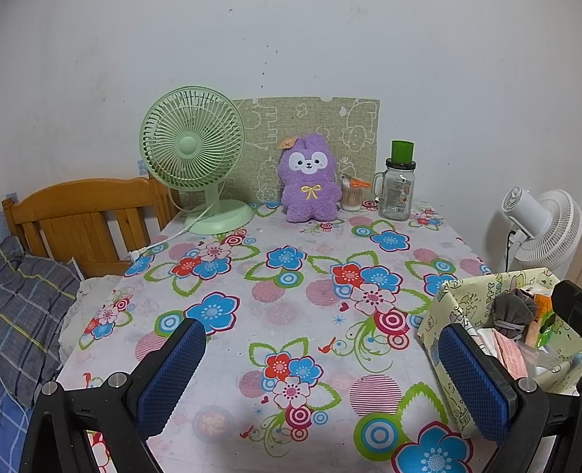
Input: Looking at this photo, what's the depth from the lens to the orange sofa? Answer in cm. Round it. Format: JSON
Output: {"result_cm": null}
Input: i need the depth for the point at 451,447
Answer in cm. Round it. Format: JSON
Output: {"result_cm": 18}
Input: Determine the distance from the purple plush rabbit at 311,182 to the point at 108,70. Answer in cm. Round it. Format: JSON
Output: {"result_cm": 70}
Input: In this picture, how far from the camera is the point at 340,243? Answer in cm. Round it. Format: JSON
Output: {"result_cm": 55}
